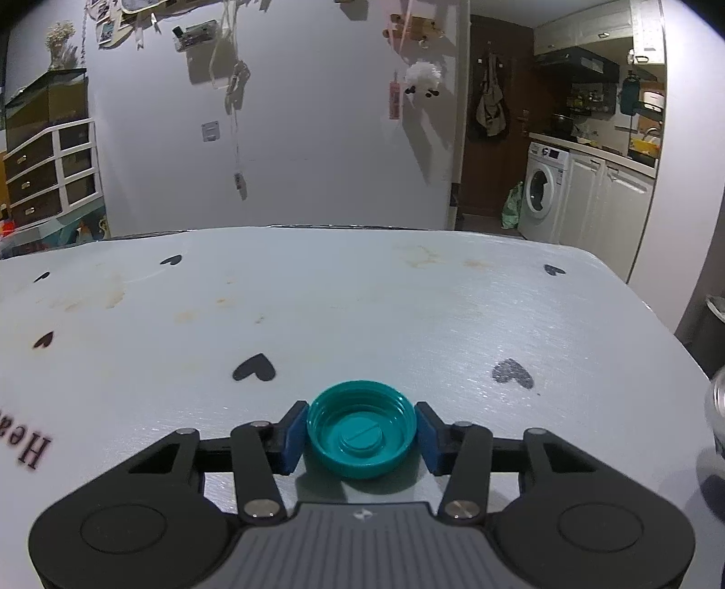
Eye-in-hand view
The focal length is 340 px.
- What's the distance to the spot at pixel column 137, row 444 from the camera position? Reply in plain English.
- The distance from the camera to the spot at pixel column 137, row 444 is 14.0cm.
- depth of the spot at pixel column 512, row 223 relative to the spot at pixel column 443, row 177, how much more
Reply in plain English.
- Taking the spot at pixel column 443, row 177 as the reference, the spot at pixel column 512, row 223 is farther away by 191.3cm.
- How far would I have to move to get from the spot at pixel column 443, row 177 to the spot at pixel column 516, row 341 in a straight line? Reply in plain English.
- The spot at pixel column 443, row 177 and the spot at pixel column 516, row 341 sit about 74.4cm from each other.
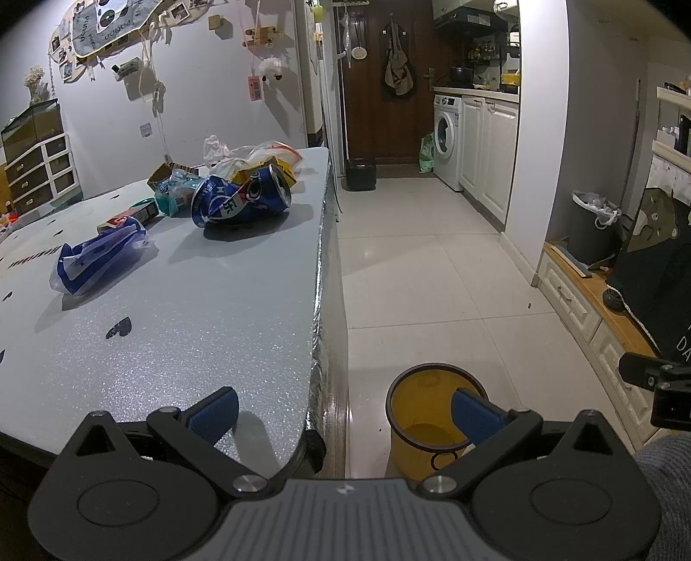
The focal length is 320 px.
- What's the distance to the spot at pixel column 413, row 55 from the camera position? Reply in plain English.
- The distance from the camera to the spot at pixel column 413, row 55 is 234.3cm.
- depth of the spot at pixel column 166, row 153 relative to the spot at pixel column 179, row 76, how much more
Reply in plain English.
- Taking the spot at pixel column 179, row 76 as the reference, the spot at pixel column 166, row 153 is farther away by 20.7cm.
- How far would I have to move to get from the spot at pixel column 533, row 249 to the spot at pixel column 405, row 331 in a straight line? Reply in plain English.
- The spot at pixel column 533, row 249 and the spot at pixel column 405, row 331 sit about 83.4cm from each other.
